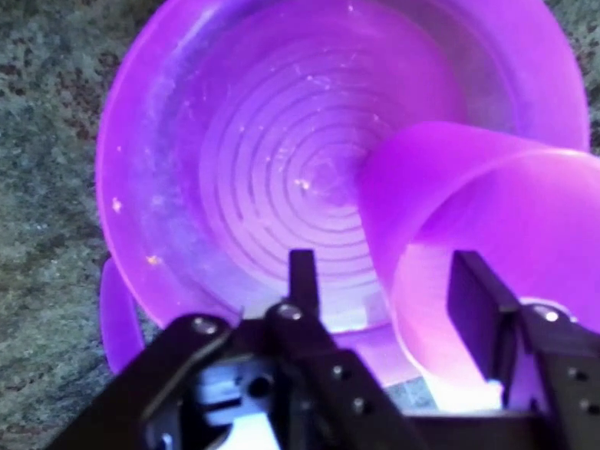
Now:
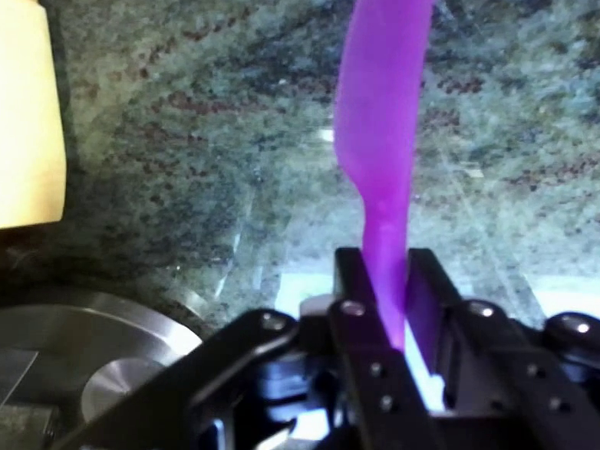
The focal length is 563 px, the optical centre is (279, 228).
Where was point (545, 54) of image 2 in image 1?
hidden
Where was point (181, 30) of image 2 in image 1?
[4, 387]
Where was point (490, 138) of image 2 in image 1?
hidden
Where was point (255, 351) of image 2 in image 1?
on the gripper
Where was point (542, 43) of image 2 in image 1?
hidden
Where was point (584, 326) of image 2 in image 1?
on the gripper
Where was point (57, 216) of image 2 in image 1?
out of view
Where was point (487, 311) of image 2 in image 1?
on the gripper
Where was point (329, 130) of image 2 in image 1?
hidden
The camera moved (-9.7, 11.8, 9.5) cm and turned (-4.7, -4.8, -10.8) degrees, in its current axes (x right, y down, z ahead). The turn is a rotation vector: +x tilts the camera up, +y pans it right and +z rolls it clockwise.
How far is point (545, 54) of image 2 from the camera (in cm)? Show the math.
Match in image 1: hidden, so can't triangulate
Depth by eye ≈ 23.0 cm
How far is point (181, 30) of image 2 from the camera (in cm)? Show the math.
Match in image 1: (4, 387)
Lens distortion: small
With the camera's turn undone = (4, 387) rotated by (4.7, 4.8, 10.8) degrees = (45, 287)
Disparity in y = 287 - 30 = 257 px
Pixels from centre = 287 - 228 = 59 px
Depth = (focal length · move down - pixels from centre · move ahead) / disparity = (563 · 11.8 - 59 · 9.5) / 257 = (6643.4 - 560.5) / 257 = 6082.9 / 257 = 23.7 cm
